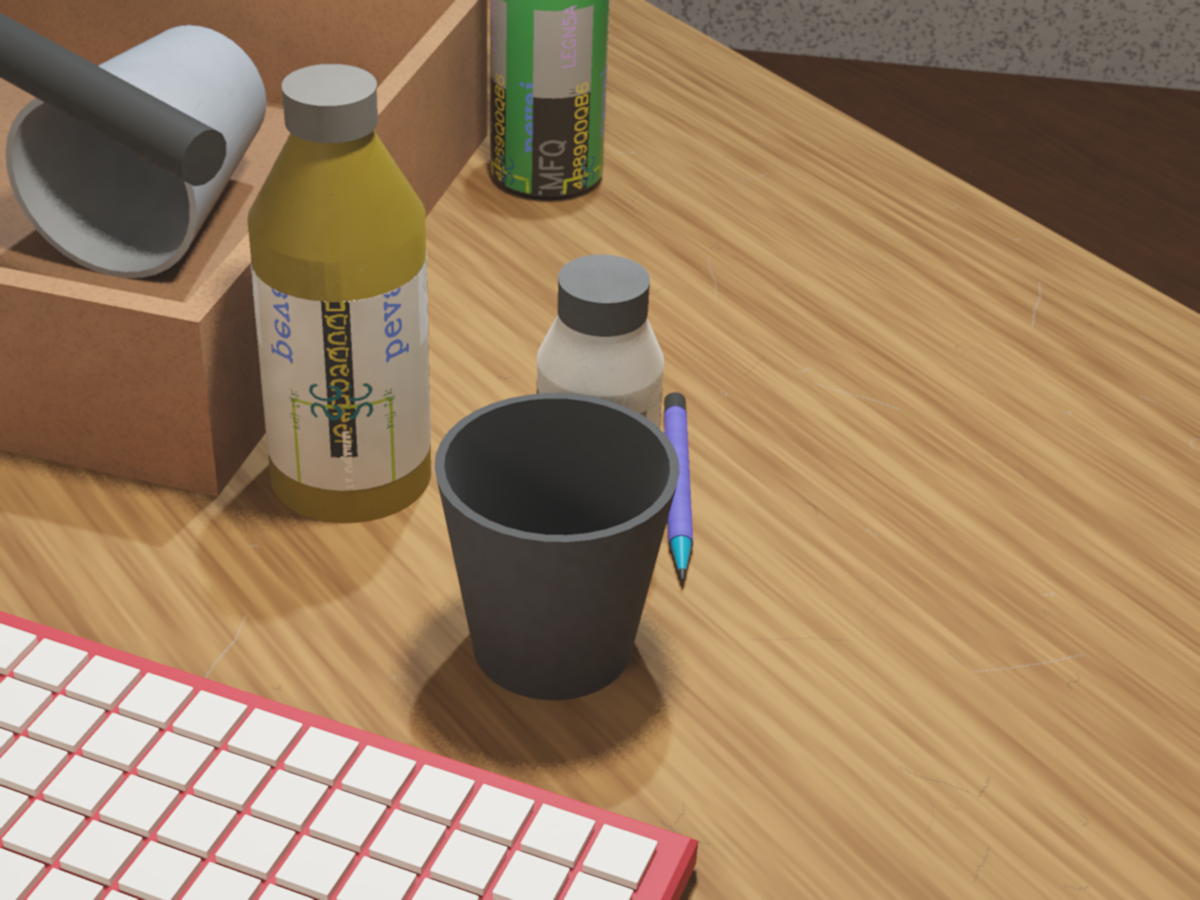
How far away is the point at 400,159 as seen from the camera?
2.579 feet

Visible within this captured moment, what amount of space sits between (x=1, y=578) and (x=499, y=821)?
0.21 metres

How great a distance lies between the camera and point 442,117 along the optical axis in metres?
0.83

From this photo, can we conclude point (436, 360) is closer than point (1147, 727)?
No

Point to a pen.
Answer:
(683,494)

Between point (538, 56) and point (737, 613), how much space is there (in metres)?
0.30

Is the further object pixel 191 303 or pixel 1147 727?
pixel 191 303

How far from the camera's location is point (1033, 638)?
0.62m

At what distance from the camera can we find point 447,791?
1.757 ft

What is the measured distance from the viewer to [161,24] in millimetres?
905

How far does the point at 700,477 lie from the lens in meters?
0.69

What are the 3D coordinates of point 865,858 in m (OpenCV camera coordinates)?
(0.078, 0.120, 0.543)

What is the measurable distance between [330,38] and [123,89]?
23.1 centimetres

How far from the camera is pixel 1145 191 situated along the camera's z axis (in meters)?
2.83

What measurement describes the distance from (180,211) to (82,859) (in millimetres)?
367

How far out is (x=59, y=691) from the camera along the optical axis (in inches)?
22.30

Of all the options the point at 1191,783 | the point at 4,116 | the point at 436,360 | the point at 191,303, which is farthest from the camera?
the point at 4,116

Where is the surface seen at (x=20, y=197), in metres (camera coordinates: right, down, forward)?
(-0.241, -0.105, 0.769)

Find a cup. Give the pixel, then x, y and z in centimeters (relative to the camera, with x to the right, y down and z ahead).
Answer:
(555, 585), at (-1.3, 4.0, 55.1)
